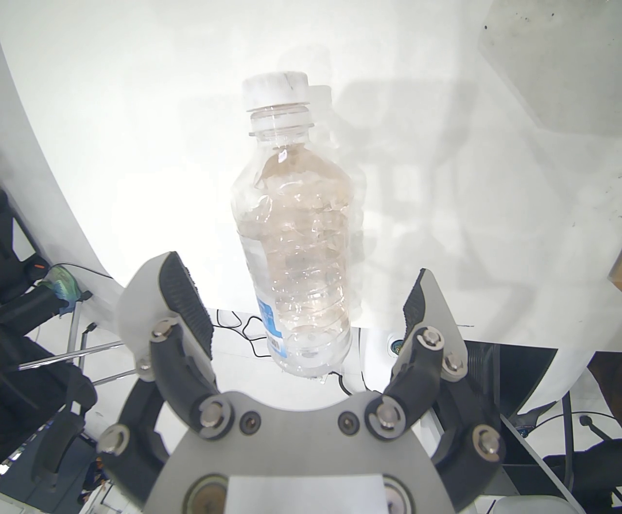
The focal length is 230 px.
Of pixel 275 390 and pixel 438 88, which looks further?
pixel 275 390

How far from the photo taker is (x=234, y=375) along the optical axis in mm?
1500

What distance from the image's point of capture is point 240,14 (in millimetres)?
114

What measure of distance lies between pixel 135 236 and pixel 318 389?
141.1 centimetres

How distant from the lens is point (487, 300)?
17.5 centimetres

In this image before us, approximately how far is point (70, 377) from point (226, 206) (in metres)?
1.544

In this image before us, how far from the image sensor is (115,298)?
1388 mm

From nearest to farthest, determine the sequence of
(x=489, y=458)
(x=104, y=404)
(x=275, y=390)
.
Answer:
(x=489, y=458) < (x=275, y=390) < (x=104, y=404)

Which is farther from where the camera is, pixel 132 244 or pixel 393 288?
pixel 132 244

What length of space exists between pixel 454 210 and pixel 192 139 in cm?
18.2

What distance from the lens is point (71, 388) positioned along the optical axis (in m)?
1.049

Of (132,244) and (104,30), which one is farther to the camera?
(132,244)

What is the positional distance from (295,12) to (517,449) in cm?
98.6

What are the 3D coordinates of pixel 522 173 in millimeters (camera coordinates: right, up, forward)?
(127, 50, 126)

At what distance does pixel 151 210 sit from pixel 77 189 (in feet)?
0.268

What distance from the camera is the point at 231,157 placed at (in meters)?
0.158

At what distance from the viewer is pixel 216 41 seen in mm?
123

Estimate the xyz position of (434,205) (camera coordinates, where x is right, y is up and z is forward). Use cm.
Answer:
(8.5, 3.5, 14.7)

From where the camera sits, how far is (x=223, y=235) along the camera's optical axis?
0.196m

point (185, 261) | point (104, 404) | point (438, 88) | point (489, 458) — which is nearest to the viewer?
point (489, 458)

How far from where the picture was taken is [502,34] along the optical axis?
96 mm

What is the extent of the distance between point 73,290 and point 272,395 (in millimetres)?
1440

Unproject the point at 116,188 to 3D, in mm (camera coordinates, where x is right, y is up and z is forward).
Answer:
(-162, 61, 193)
